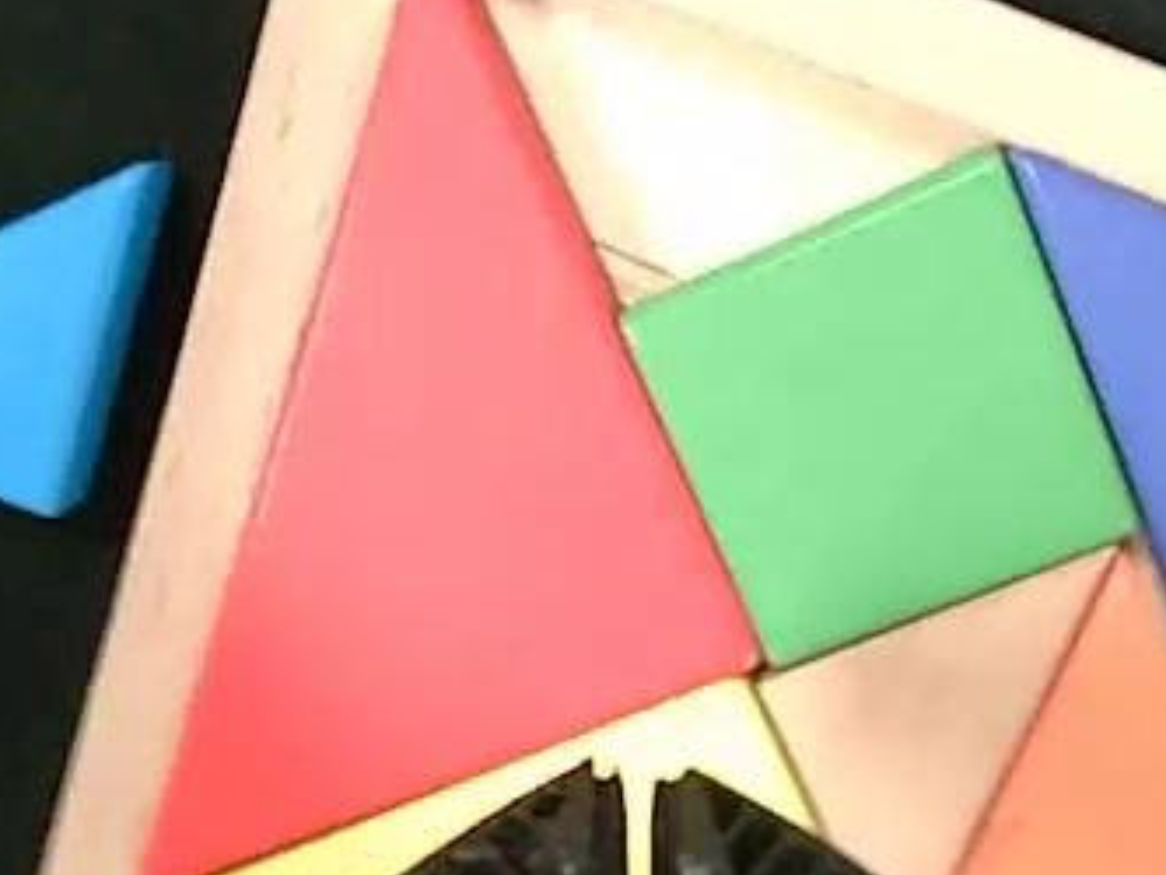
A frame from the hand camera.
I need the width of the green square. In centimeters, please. 3.5 centimetres
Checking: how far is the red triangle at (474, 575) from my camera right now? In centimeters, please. 14.7 centimetres
